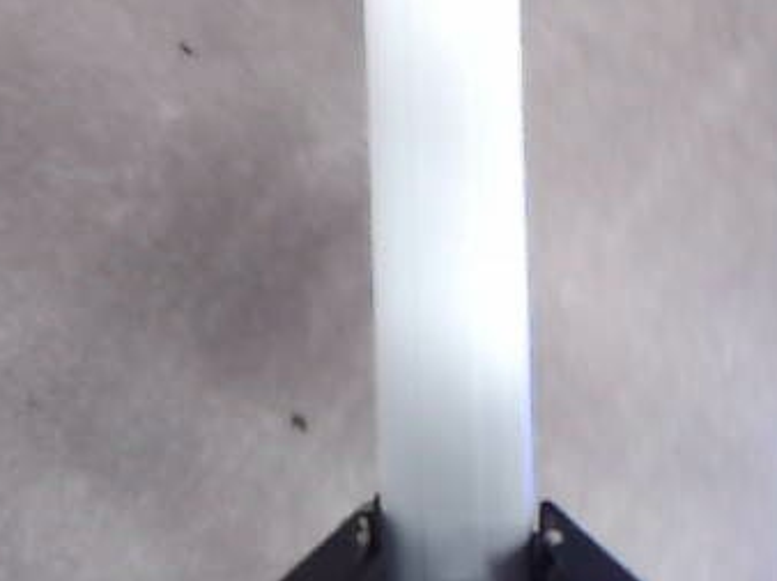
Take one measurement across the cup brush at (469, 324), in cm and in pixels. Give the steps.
True size: about 1.7 cm
Endpoints: (375, 328), (529, 323)
Size in pixels = sqrt((529 - 375)^2 + (328 - 323)^2) = 154 px
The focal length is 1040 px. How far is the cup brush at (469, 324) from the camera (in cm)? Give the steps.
Distance from the camera = focal length * true size / size in pixels = 1040 * 1.7 / 154 = 11.5 cm
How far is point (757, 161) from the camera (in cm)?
28.9
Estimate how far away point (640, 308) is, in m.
0.286
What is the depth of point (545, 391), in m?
0.284
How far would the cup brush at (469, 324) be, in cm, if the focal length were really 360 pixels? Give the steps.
Distance from the camera = focal length * true size / size in pixels = 360 * 1.7 / 154 = 4.0 cm
